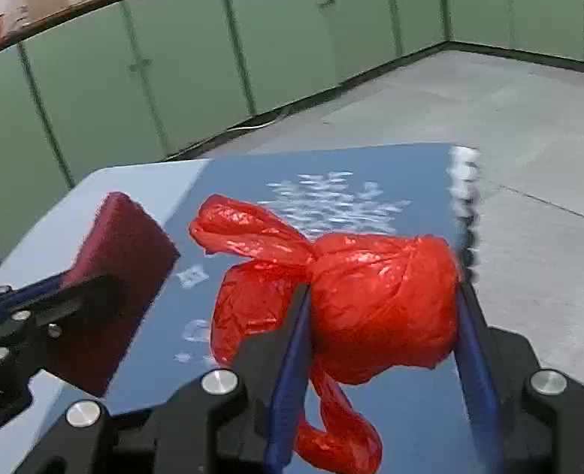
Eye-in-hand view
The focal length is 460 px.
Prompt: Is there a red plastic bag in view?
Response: Yep

